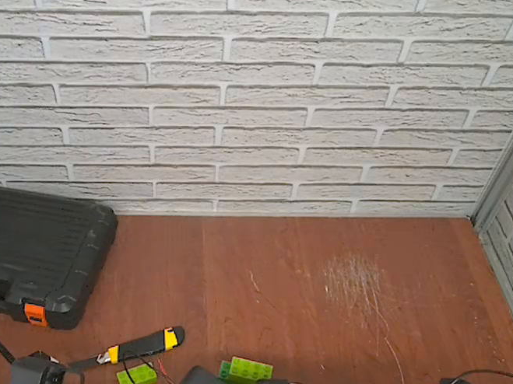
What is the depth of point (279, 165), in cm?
117.5
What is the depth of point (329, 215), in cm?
124.9
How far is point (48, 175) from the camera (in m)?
1.193
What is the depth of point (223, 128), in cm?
111.1
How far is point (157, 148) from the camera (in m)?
1.146
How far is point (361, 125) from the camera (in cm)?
110.6
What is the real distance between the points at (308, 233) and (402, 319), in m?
0.267
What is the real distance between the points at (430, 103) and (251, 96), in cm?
34.3
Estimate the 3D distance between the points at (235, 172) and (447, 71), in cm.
43.3
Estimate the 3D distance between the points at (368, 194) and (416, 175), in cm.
10.3
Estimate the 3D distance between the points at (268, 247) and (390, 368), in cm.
34.8
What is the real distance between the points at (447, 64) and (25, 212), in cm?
83.7
